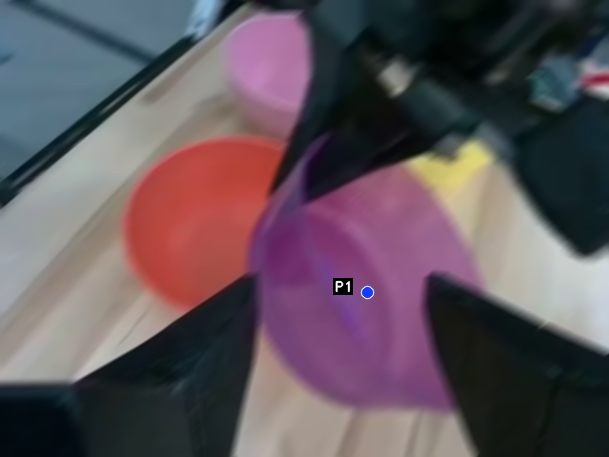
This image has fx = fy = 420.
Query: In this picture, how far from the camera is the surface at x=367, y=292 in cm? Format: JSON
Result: {"result_cm": 20.1}
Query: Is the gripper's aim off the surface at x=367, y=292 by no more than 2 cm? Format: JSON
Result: {"result": false}
